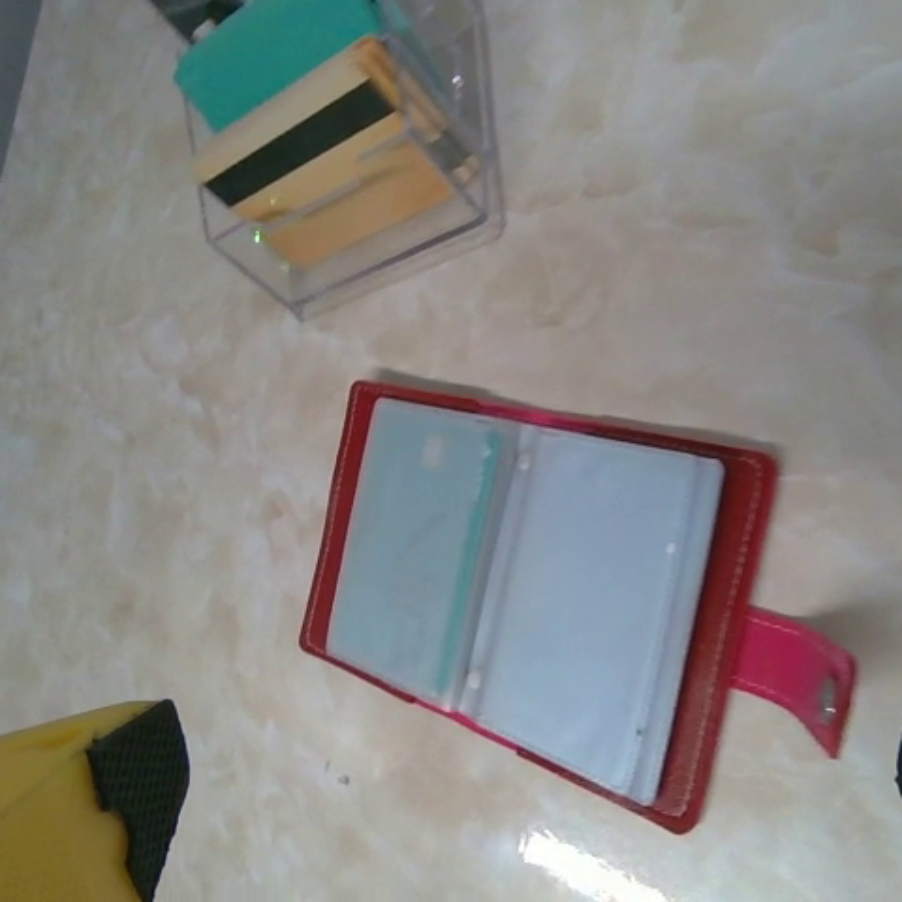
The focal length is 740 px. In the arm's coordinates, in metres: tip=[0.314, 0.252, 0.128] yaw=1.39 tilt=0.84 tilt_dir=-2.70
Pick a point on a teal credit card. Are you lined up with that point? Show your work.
Teal credit card: at (429, 497)
Spot straight below the gripper: (786, 673)
Offset right in the picture: about -0.112 m
Offset up in the picture: about 0.054 m
Picture right, in the arm's axes = (cos(yaw), sin(yaw)) = (cos(1.39), sin(1.39)) = (0.180, 0.984)
Picture up, in the arm's axes = (-sin(yaw), cos(yaw)) = (-0.984, 0.180)
Move = offset right * picture right + offset up * picture up = -0.112 * (0.180, 0.984) + 0.054 * (-0.984, 0.180) = (-0.073, -0.100) m
Target = tip + move = (0.314, 0.252) + (-0.073, -0.100) = (0.241, 0.152) m
Length of the move = sqrt((-0.073)^2 + (-0.100)^2) = 0.124 m
Lined up (within 0.02 m)? 0.124 >= 0.02, so no
